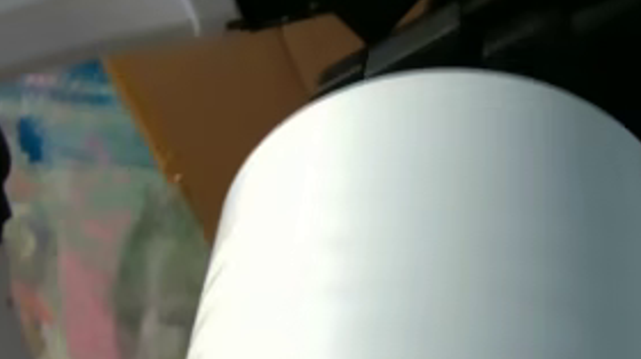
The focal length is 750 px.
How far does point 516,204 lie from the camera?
81mm

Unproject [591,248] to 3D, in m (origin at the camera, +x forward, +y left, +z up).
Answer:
(0.080, -0.030, -0.008)

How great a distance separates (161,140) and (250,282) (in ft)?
2.948

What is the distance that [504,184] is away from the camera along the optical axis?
82mm

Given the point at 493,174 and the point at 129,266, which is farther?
the point at 129,266

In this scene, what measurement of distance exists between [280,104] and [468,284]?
0.880m

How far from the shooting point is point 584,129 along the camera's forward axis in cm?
9.0

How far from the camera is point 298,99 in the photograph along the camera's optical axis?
3.108ft

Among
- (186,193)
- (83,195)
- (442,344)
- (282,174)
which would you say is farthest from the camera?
(83,195)

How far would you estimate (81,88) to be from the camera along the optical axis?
3.406 feet

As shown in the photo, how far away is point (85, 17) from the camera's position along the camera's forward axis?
10.58 inches

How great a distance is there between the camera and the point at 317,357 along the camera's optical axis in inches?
2.89

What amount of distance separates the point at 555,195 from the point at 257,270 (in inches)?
1.38

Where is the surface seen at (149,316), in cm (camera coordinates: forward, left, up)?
(113.1, 25.0, -20.6)

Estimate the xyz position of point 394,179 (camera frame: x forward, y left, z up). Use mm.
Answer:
(85, -9, 0)

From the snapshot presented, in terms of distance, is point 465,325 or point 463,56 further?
point 463,56

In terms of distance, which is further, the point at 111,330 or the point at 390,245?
the point at 111,330

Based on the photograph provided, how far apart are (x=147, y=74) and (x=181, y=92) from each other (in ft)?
0.143

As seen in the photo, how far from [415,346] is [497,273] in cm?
1.2

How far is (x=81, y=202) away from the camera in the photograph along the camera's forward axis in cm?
108.7

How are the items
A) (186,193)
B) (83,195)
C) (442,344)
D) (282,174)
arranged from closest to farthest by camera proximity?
1. (442,344)
2. (282,174)
3. (186,193)
4. (83,195)

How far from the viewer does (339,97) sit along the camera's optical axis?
0.097 meters
